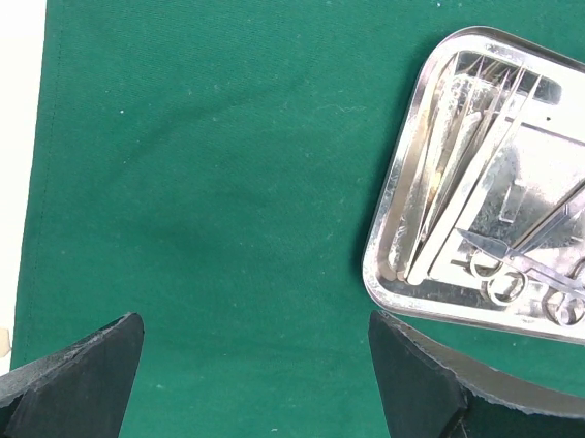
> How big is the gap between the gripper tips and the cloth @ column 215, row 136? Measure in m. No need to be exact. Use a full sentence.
The distance separating the cloth @ column 215, row 136 from the fingertips is 0.11 meters.
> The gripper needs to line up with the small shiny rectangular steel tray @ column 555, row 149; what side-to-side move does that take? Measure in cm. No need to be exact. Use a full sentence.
The TCP must translate sideways to align with the small shiny rectangular steel tray @ column 555, row 149, by 18 centimeters right.
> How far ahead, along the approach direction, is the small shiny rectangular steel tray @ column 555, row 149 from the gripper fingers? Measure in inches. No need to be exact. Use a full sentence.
The axial distance from the jaws to the small shiny rectangular steel tray @ column 555, row 149 is 5 inches.
